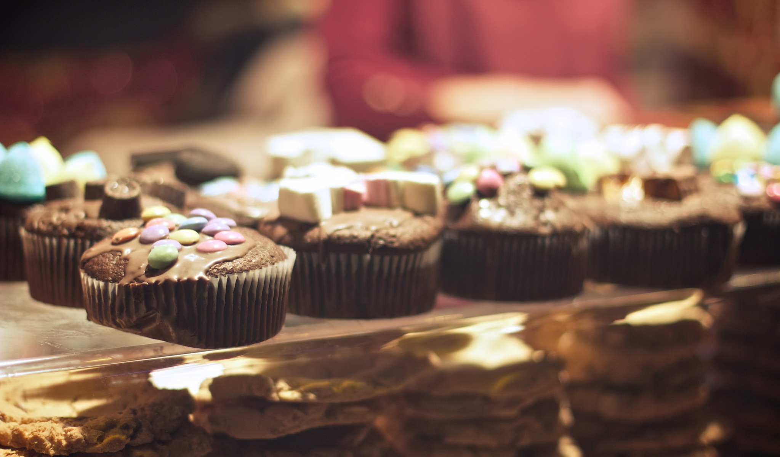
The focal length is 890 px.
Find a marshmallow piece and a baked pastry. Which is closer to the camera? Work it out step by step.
Marshmallow piece: pixel (306, 199), depth ≈ 33.9 cm
Baked pastry: pixel (188, 282), depth ≈ 30.0 cm
Compare the depths: 30.0 < 33.9
Answer: baked pastry
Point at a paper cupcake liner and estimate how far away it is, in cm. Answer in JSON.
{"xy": [196, 306], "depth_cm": 30.5}
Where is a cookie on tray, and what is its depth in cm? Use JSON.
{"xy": [279, 417], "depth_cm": 31.4}
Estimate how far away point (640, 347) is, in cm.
38.5
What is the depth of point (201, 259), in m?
0.308
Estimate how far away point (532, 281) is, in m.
0.374
